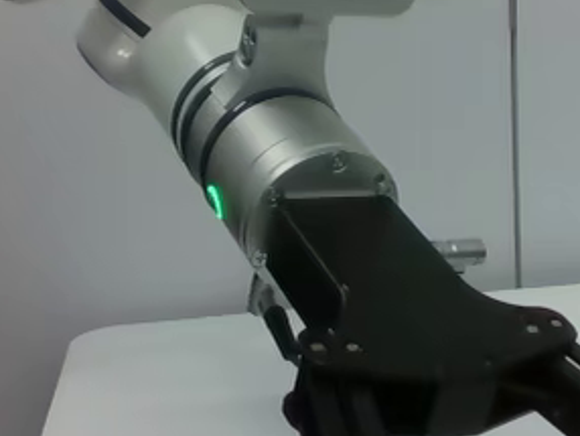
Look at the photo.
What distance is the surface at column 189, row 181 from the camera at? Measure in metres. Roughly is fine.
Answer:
Seen from the camera, the surface at column 189, row 181 lies at a depth of 0.74 metres.
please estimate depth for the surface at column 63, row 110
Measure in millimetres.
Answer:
The surface at column 63, row 110 has a depth from the camera of 730 millimetres.
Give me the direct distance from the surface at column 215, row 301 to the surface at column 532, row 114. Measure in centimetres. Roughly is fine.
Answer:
Between the surface at column 215, row 301 and the surface at column 532, row 114, the distance is 23 centimetres.
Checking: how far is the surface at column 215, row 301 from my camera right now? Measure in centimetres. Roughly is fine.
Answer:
The range from the camera to the surface at column 215, row 301 is 76 centimetres.
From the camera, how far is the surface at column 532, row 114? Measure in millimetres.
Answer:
Relative to the camera, the surface at column 532, row 114 sits at a depth of 744 millimetres.
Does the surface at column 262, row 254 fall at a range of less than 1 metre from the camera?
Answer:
Yes.
